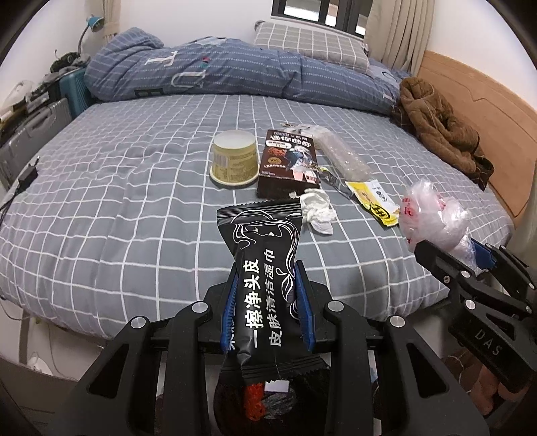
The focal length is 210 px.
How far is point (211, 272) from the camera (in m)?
0.214
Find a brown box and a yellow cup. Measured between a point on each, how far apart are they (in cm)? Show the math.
Brown box: at (288, 167), depth ≈ 29.7 cm
Yellow cup: at (235, 165), depth ≈ 29.7 cm
Difference in the image plane ≈ 7.7 cm
Depth difference = 29.7 − 29.7 = 0.0 cm
Straight-line distance = √(difference in the image plane² + depth difference²) = √(7.7² + 0.0²) = 7.7 cm
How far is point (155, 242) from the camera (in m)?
0.224
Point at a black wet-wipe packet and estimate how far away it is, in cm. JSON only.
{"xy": [260, 233], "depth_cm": 11.9}
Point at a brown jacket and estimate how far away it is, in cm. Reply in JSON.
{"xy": [424, 112], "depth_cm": 64.6}
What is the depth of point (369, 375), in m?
0.041
